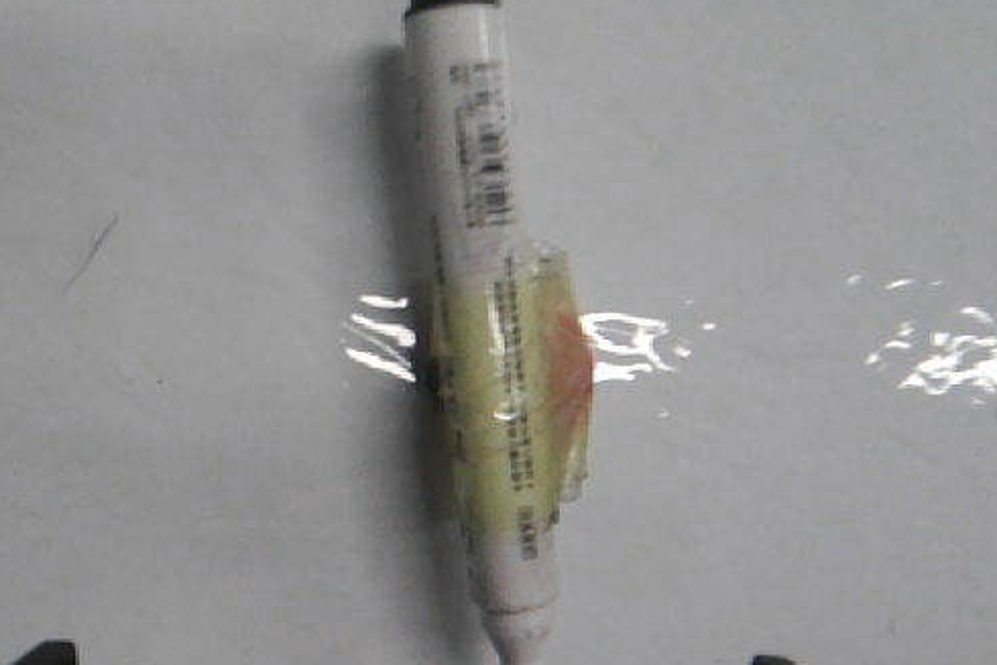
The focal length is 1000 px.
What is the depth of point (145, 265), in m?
0.183
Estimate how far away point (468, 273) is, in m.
0.167
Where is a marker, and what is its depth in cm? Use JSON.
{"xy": [513, 363], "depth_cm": 16.9}
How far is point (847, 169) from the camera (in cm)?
19.9
